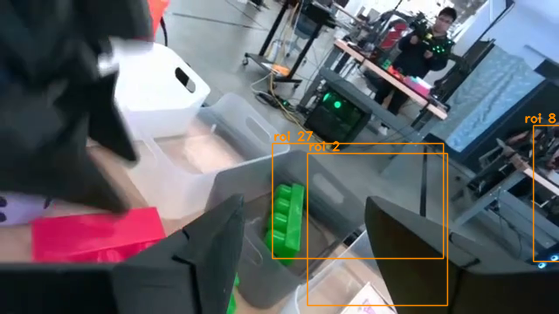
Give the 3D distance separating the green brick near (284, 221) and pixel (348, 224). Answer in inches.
approx. 4.3in
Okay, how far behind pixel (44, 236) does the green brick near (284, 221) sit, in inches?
approx. 5.8in
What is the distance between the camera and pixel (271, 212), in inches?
approx. 15.5in
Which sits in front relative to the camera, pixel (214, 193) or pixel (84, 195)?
pixel (84, 195)
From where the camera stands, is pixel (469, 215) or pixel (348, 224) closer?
pixel (348, 224)
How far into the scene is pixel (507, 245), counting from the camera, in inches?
approx. 124.4in
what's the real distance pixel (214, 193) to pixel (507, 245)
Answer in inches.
approx. 157.6in
